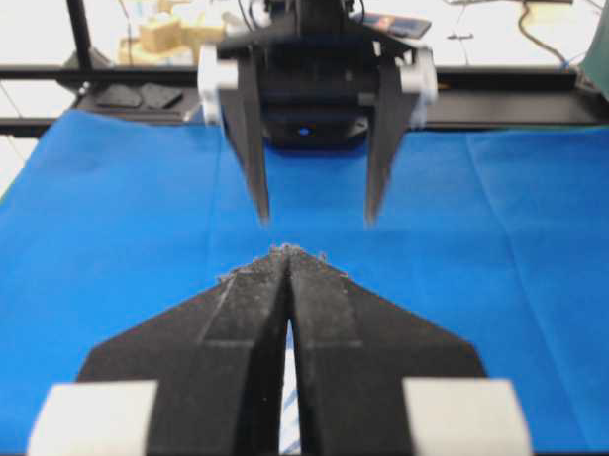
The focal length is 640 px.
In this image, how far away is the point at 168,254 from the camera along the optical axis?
1.937ft

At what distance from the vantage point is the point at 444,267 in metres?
0.58

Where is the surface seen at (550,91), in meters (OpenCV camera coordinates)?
(0.338, -0.188, 0.894)

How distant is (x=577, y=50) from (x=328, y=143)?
1.977ft

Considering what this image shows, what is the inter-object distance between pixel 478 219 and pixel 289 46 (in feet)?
1.20

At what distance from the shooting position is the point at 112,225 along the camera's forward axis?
0.63 metres

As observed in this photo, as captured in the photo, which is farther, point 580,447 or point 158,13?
point 158,13

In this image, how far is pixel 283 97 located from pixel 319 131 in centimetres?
41.8

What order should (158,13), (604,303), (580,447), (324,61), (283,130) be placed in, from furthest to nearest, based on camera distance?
1. (158,13)
2. (283,130)
3. (604,303)
4. (580,447)
5. (324,61)

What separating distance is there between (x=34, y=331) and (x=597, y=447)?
16.74 inches

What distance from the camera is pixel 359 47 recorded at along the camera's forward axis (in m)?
0.33

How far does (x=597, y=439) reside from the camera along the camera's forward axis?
434 millimetres

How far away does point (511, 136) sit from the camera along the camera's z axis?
761 millimetres

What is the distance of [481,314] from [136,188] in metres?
0.37

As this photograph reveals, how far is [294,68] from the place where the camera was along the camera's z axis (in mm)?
334

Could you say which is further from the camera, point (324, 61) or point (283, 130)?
point (283, 130)

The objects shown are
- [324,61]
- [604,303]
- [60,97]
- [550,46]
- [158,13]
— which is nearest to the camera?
[324,61]

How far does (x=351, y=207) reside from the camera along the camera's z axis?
65.3cm

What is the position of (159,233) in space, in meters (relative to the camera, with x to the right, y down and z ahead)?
(-0.139, 0.006, 0.617)

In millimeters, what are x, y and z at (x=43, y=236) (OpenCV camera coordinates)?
(-250, 8, 611)

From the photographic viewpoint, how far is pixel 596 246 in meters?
0.60

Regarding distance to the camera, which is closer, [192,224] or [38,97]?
[192,224]

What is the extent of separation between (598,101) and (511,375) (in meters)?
0.54
